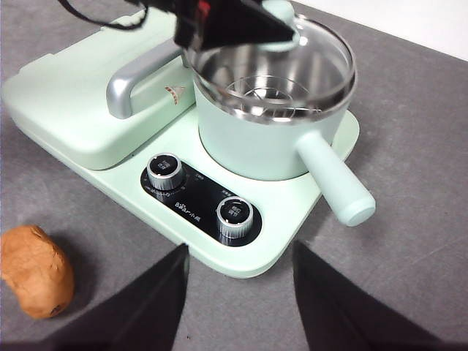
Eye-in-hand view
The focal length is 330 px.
I need to line up with the lid. How far sideways? Tell me briefly.
About 2.3cm right, I think.
Sideways move to line up with the potato, please. Answer in a sentence.
It's 17.4cm left.
What's the remaining forward stroke to the lid? Tell me briefly.
Something like 27.7cm.
